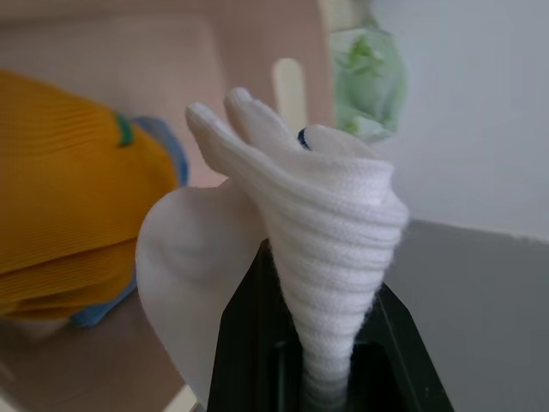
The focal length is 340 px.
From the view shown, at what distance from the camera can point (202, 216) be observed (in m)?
0.111

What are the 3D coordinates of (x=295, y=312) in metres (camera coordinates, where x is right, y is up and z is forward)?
(0.004, -0.019, 0.059)

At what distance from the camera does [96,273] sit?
0.132 meters

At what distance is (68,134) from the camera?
131mm

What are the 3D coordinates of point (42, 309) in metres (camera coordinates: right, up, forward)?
(-0.087, -0.039, 0.125)

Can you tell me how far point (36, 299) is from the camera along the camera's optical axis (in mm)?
120

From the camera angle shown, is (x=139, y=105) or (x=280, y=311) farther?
(x=139, y=105)

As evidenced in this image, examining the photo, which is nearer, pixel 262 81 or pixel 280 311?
pixel 280 311

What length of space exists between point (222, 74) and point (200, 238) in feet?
0.695

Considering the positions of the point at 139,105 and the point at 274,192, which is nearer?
the point at 274,192

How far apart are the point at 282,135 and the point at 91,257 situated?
99mm

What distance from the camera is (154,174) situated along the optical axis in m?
0.161

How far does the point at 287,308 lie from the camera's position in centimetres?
6.1

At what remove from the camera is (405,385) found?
5.3cm

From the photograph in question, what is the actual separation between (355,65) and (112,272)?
395 millimetres

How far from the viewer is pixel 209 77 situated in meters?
0.273

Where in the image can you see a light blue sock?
(167, 142)

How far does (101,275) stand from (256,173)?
0.330 ft
